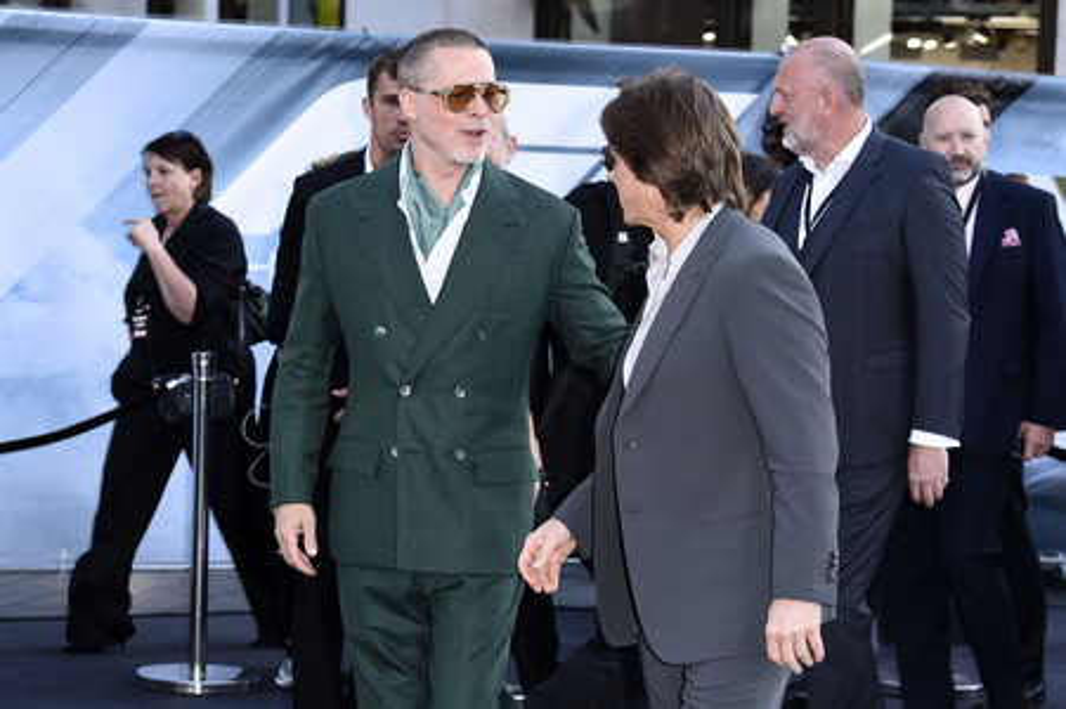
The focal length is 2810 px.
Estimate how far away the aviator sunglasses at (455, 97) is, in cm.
500.8
